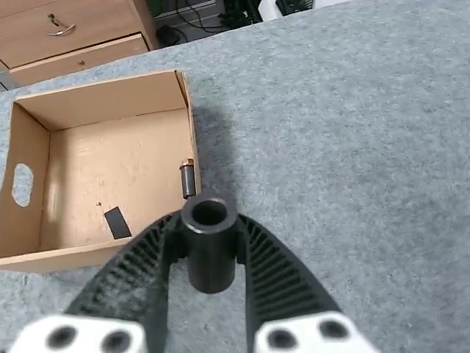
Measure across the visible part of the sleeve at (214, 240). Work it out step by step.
Real size ≈ 1.9 cm
Edges: (187, 242), (238, 240)
Size in pixels = √((238 - 187)² + (242 - 240)²) = 51 px
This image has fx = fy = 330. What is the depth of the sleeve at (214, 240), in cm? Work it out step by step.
Distance from the camera = focal length · real size / size in pixels = 330 · 1.9 / 51 = 12.3 cm
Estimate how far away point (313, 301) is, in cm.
8.8
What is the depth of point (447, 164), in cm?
35.1
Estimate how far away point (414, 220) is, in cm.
33.0
